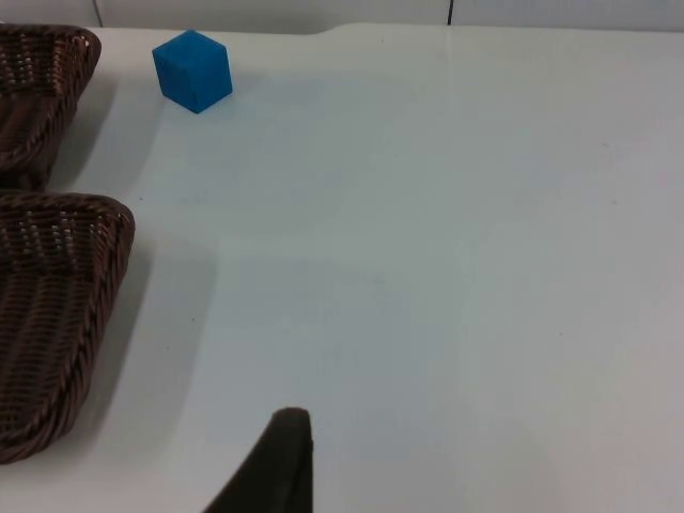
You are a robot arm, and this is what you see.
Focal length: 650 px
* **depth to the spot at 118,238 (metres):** 0.43
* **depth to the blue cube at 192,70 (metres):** 0.59
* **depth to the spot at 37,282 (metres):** 0.48
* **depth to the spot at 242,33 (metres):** 0.72
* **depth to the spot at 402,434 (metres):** 0.41
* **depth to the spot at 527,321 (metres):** 0.47
